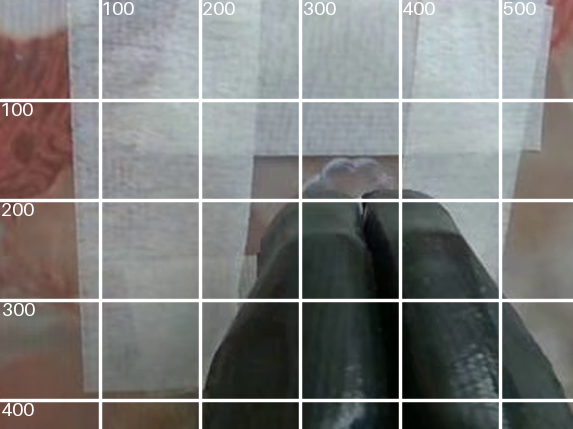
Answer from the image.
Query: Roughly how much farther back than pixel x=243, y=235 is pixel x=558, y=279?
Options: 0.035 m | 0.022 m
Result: 0.035 m
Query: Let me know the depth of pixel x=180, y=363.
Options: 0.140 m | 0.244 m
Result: 0.140 m
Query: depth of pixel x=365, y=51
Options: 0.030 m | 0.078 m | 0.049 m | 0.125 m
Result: 0.125 m
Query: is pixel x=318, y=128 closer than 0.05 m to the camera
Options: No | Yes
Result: No
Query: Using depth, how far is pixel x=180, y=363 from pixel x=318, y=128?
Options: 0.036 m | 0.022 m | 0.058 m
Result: 0.058 m
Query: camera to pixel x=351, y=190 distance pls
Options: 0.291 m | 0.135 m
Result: 0.135 m
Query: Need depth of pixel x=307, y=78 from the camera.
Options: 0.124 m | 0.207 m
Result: 0.124 m
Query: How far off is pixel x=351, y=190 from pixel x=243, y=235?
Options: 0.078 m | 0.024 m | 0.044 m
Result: 0.024 m
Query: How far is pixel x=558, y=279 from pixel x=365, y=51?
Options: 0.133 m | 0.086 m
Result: 0.086 m
